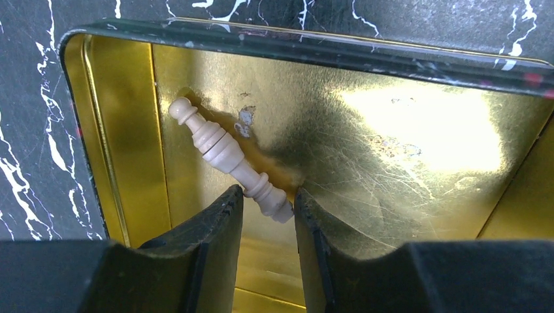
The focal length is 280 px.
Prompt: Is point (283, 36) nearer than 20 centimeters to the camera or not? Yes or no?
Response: Yes

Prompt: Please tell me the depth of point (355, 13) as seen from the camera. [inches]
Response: About 4.3 inches

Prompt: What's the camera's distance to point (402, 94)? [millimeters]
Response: About 115 millimeters

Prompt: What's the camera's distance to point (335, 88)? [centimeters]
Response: About 12.1 centimeters

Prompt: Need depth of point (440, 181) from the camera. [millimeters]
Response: About 128 millimeters

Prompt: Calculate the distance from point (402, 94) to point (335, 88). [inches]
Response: About 1.1 inches

